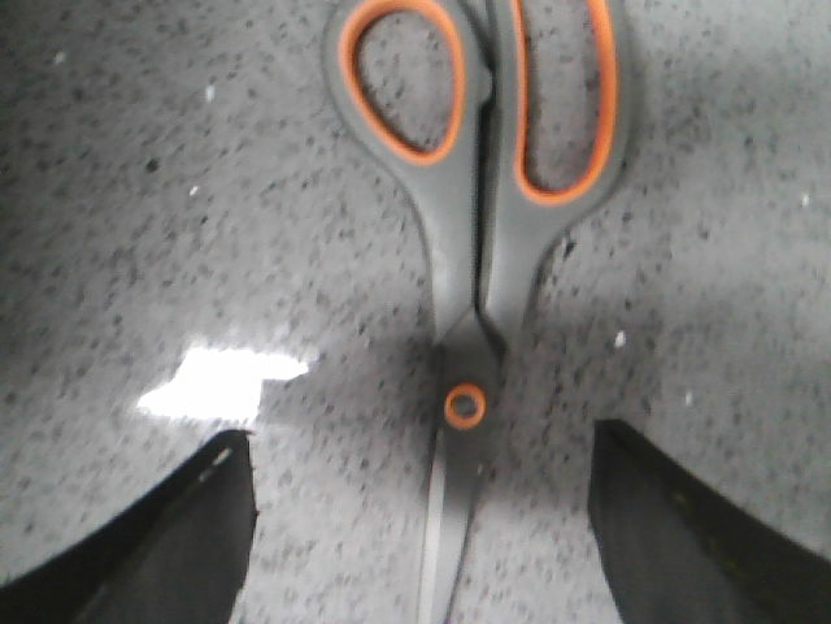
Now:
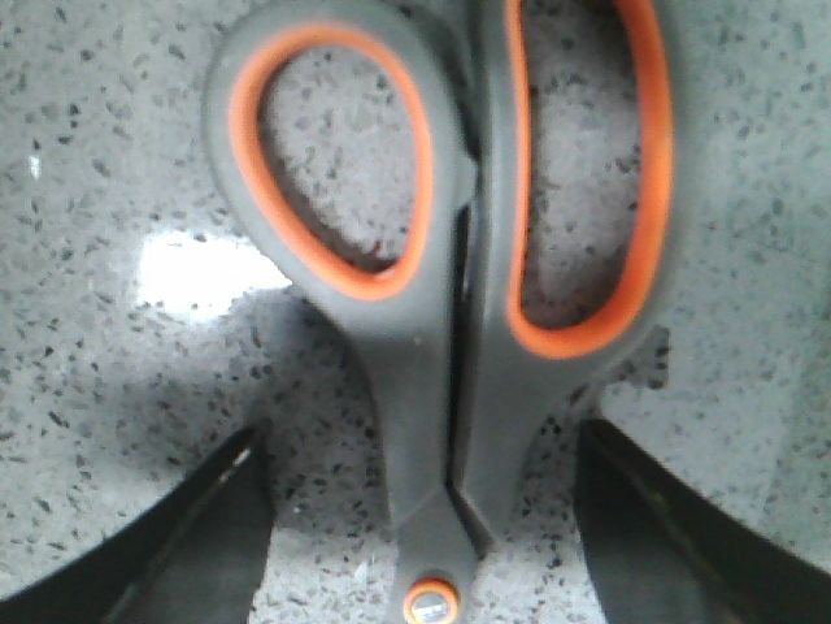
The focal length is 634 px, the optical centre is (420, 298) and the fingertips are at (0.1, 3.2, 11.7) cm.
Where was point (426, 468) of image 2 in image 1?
[460, 291]
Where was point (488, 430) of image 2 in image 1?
[504, 260]
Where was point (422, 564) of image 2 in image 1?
[457, 372]
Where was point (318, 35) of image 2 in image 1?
[392, 2]
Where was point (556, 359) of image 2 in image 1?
[548, 206]
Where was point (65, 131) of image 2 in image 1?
[232, 70]
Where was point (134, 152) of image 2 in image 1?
[273, 83]
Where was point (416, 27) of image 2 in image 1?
out of view
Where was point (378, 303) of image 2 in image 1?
[428, 167]
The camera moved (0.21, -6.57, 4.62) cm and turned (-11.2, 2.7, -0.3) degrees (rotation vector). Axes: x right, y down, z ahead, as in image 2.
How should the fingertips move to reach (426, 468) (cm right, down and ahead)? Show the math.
Same point in image 1: (460, 291)
Lens distortion: small
Without the rotation = (460, 291) rotated by (11.2, -2.7, 0.3) degrees = (431, 165)
Parallax in y = 165 - 468 = -303 px
Pixels from centre = 165 - 298 = -133 px
Depth = (focal length × move down - pixels from centre × move ahead) / parallax = (634 × (-6.57) - (-133) × 4.62) / (-303) = (-4165.38 - (-614.46)) / (-303) = -3550.92 / (-303) = 11.7 cm
Right of the camera = (x - centre x) × depth / focal length = (426 - 420) × 11.7 / 634 = 0.1 cm
Down from the camera = (y - centre y) × depth / focal length = (468 - 298) × 11.7 / 634 = 3.1 cm
Offset = (right, down, depth) - fingertips = (0.1, 3.1, 11.7) - (0.1, 3.2, 11.7) = (0.0, -0.1, 0.0) cm
Between the fingers? yes
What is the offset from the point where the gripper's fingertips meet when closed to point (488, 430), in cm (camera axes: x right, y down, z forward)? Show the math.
Same point in image 1: (504, 260)
Lens distortion: small
Without the rotation = (504, 260) rotated by (11.2, -2.7, 0.3) degrees = (476, 133)
Parallax in y = 133 - 430 = -297 px
Pixels from centre = 133 - 298 = -165 px
Depth = (focal length × move down - pixels from centre × move ahead) / parallax = (634 × (-6.57) - (-165) × 4.62) / (-297) = (-4165.38 - (-762.3)) / (-297) = -3403.08 / (-297) = 11.5 cm
Right of the camera = (x - centre x) × depth / focal length = (488 - 420) × 11.5 / 634 = 1.2 cm
Down from the camera = (y - centre y) × depth / focal length = (430 - 298) × 11.5 / 634 = 2.4 cm
Offset = (right, down, depth) - fingertips = (1.2, 2.4, 11.5) - (0.1, 3.2, 11.7) = (1.1, -0.8, -0.2) cm
Between the fingers? yes
